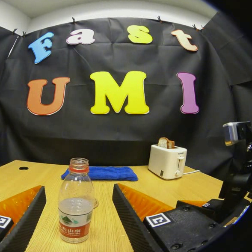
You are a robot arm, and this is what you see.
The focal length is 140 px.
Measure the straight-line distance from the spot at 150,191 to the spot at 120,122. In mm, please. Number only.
426
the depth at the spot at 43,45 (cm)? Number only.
74.0
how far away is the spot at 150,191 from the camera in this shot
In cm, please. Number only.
43.9
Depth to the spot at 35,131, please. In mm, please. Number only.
652
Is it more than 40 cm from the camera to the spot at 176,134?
yes
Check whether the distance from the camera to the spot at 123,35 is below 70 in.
yes
